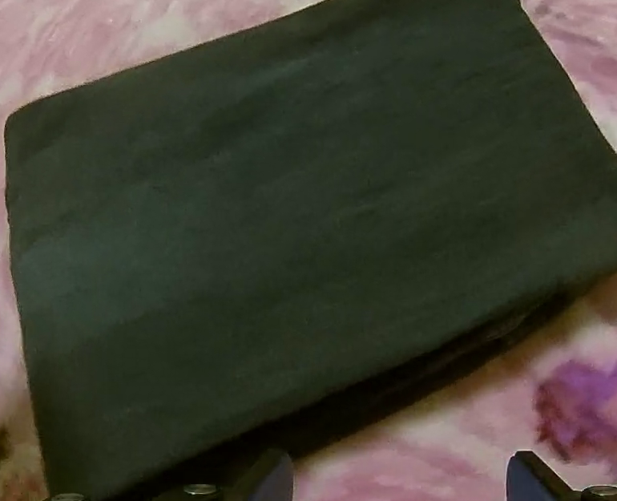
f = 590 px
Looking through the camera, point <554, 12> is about 13.4 in away.
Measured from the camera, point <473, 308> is 10.6 in away.
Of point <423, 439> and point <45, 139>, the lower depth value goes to point <423, 439>.
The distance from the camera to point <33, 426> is 13.4 in.
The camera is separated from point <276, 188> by 12.9 in.
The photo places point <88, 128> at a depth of 15.5 in.
